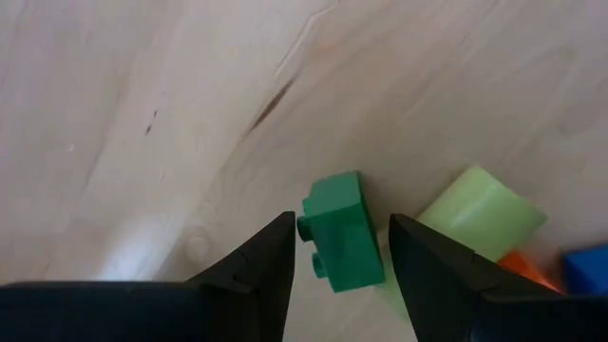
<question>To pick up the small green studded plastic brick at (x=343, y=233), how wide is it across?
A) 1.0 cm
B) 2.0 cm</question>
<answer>B)</answer>
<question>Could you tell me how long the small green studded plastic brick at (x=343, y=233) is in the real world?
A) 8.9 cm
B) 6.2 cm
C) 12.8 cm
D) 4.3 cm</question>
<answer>D)</answer>
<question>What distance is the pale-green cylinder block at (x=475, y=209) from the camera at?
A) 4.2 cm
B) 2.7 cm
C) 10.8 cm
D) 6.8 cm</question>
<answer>C)</answer>
